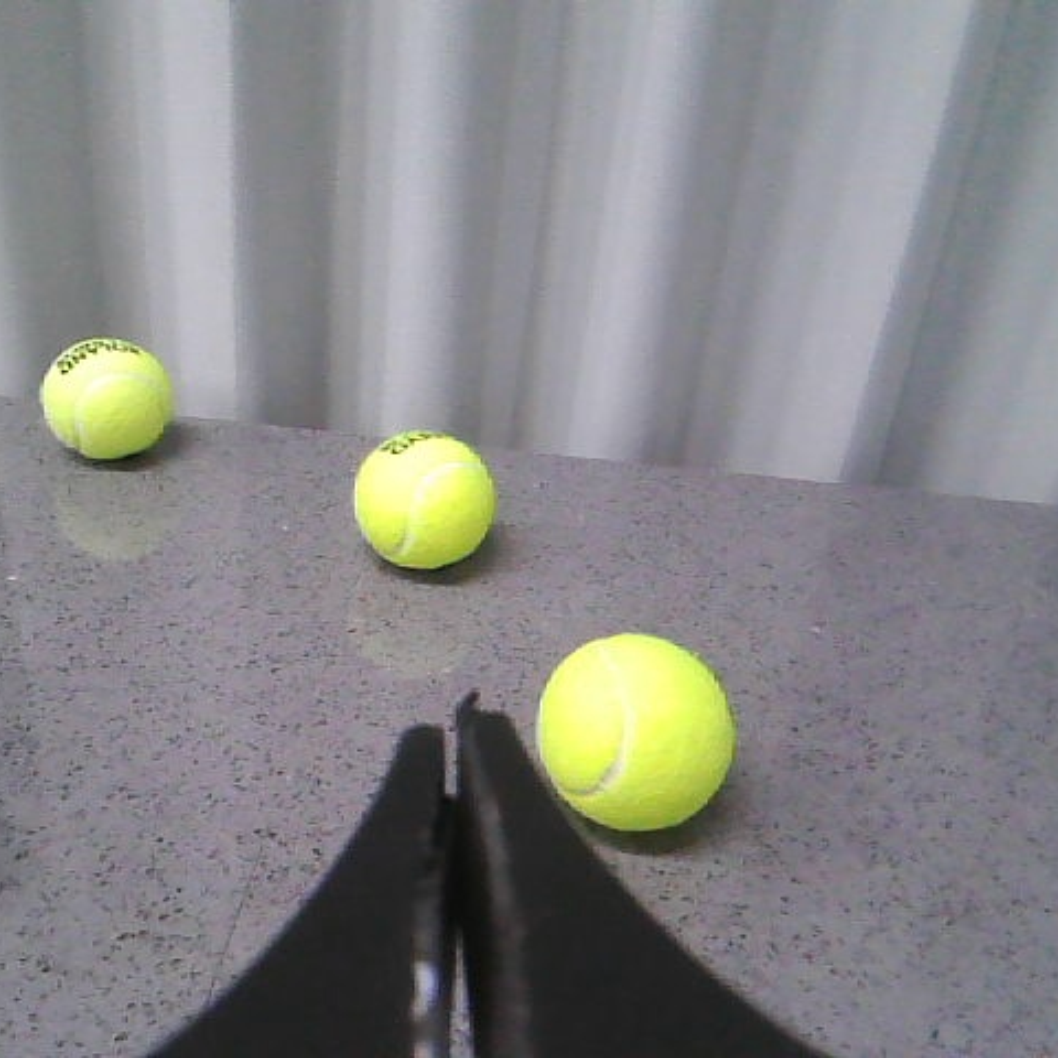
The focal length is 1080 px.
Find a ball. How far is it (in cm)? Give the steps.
Pixel: (633, 710)
Endpoints: (604, 639), (666, 826)
Size in pixels = sqrt((666 - 604)**2 + (826 - 639)**2) = 197 px
Real size ~ 6.4 cm
Depth = focal length * real size / size in pixels = 1080 * 6.4 / 197 = 35.1 cm
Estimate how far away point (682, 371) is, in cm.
67.8
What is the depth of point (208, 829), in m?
0.370
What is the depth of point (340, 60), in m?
0.620
